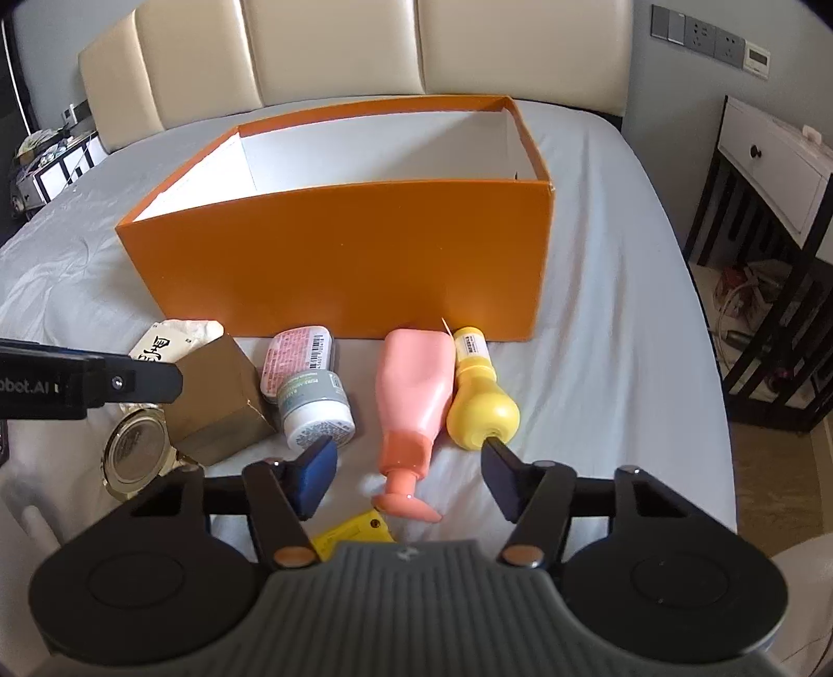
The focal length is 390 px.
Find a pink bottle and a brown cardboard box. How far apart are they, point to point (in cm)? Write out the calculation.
Pink bottle: at (414, 396), depth: about 19.5 cm
Brown cardboard box: at (218, 406), depth: about 19.9 cm
Gap across the image: about 11.0 cm
Depth gap = 19.9 - 19.5 = 0.4 cm
Total distance = sqrt(gap across the image^2 + depth gap^2) = sqrt(11.0^2 + 0.4^2) = 11.0 cm
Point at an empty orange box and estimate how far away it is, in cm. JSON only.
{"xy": [343, 261], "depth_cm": 22.0}
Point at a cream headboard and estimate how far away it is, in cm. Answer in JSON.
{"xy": [364, 52], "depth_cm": 70.9}
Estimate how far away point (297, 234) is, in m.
0.207
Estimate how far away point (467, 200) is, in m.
0.181
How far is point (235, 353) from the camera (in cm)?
21.8
